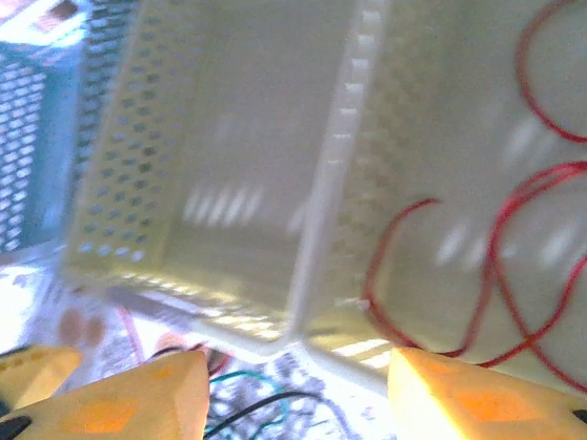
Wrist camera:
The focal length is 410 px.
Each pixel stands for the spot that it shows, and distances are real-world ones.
The direct distance between the point at (32,231) and the point at (200,7) works out to 0.325 m.
The direct distance between the point at (584,146) and the point at (331,309) works out to 0.164 m.
The direct distance between the point at (444,105) and the point at (134,76) works out to 0.242 m.
